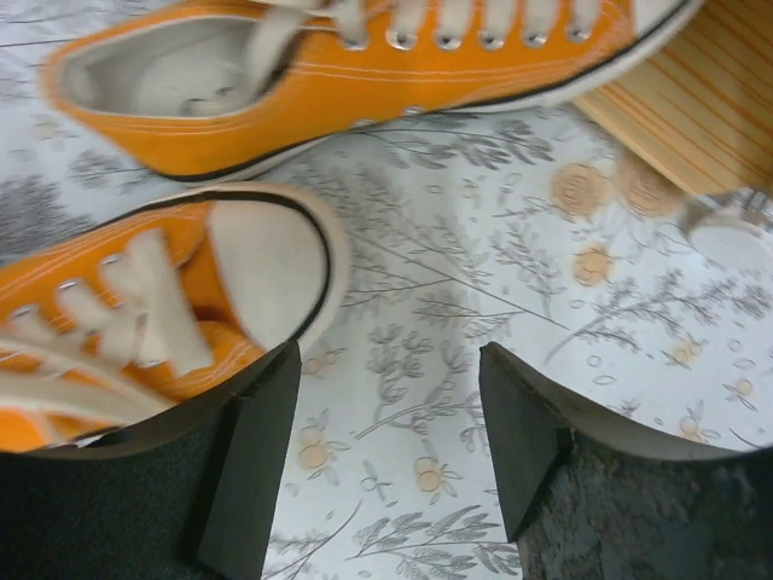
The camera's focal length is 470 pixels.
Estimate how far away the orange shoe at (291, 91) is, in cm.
17.0
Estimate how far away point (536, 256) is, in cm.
23.6
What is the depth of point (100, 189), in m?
0.215
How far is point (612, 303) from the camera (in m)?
0.240
